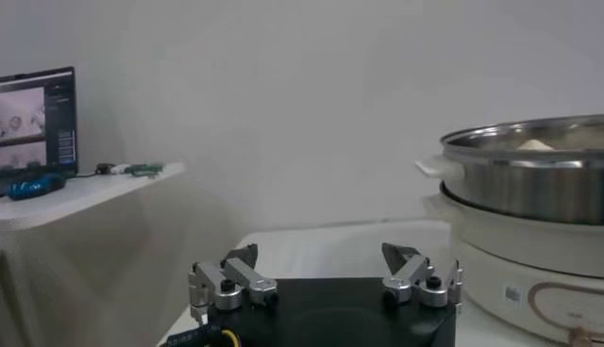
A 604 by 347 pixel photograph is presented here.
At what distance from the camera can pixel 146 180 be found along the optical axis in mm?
555

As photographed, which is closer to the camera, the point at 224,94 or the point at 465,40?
the point at 465,40

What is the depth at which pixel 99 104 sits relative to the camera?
31.54 inches

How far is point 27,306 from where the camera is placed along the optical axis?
988 mm

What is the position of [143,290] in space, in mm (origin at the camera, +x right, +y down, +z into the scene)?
(-475, 337, 907)

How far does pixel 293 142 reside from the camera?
2.450 ft

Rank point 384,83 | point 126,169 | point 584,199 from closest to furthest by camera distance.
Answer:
1. point 584,199
2. point 126,169
3. point 384,83

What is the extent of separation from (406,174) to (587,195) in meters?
0.442

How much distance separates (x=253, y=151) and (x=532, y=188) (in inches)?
23.00

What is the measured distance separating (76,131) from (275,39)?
496mm

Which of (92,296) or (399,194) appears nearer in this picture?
(399,194)

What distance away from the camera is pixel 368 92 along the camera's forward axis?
2.289 ft

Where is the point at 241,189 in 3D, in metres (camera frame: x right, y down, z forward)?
(-0.163, 0.032, 0.792)

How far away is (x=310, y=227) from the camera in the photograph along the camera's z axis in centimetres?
78.0

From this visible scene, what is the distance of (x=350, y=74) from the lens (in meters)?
0.695

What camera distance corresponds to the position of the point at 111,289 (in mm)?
922

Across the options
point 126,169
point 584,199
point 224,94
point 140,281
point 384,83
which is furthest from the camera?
point 140,281

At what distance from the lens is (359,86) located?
69.7 centimetres

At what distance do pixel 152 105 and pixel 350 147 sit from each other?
50.8 cm

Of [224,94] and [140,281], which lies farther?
[140,281]

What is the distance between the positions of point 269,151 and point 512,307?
22.19 inches

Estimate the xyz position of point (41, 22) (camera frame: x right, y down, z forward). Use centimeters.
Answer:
(-66.5, -39.0, 77.7)

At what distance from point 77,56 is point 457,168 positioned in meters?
0.916
